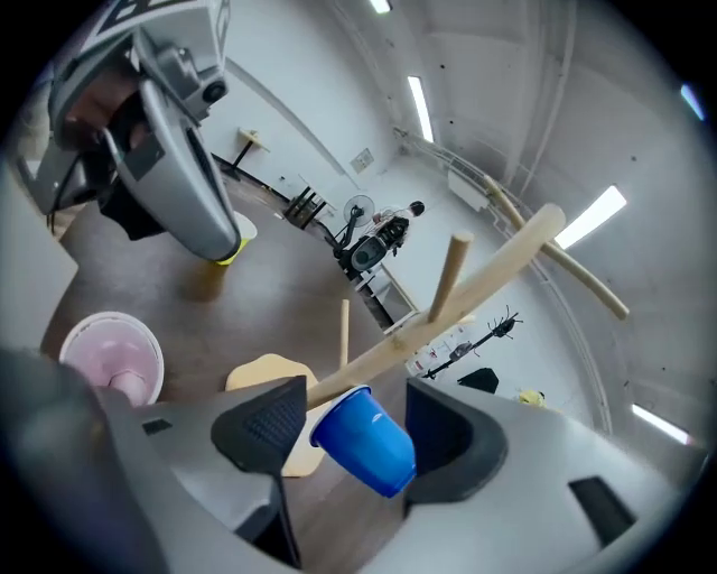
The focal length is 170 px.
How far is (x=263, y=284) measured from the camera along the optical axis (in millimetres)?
308

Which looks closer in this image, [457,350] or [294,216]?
[457,350]

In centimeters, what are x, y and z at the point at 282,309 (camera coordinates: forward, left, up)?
(30.7, 14.4, -3.2)

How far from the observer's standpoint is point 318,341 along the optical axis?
1.077 ft

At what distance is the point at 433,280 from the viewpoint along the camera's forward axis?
3.076 metres

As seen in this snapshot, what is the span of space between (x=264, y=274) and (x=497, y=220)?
134.21 inches

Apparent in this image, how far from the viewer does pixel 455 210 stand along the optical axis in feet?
9.730

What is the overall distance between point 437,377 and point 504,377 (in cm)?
122.3

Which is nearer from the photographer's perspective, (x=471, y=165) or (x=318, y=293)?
(x=318, y=293)

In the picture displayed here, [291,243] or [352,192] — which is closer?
[291,243]

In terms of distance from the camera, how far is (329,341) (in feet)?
1.164

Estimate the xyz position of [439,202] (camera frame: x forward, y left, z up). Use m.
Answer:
(3.114, -1.724, 1.916)

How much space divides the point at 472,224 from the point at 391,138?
2.662 meters

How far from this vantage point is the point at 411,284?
325.4 centimetres

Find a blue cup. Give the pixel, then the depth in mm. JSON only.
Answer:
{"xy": [364, 438], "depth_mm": 97}

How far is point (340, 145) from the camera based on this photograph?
2.785 m

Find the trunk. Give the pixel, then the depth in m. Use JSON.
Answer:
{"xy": [472, 295], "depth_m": 0.095}

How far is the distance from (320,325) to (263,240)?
274 mm

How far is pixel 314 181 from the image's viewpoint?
3.257 metres
